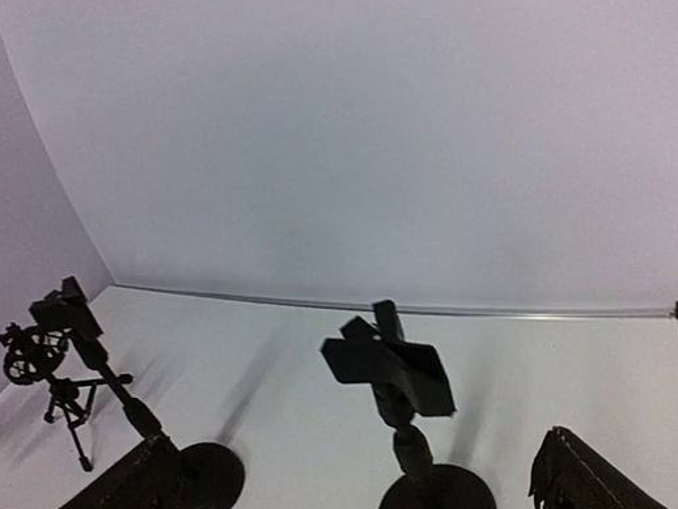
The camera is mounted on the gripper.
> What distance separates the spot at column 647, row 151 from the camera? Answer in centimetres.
39.3 cm
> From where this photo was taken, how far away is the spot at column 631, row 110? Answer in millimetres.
377 mm
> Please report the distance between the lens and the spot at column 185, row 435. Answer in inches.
21.0 in
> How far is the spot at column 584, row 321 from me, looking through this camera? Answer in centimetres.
50.1 cm
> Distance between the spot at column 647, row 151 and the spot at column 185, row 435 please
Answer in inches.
25.5 in
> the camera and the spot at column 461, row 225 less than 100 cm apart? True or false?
true
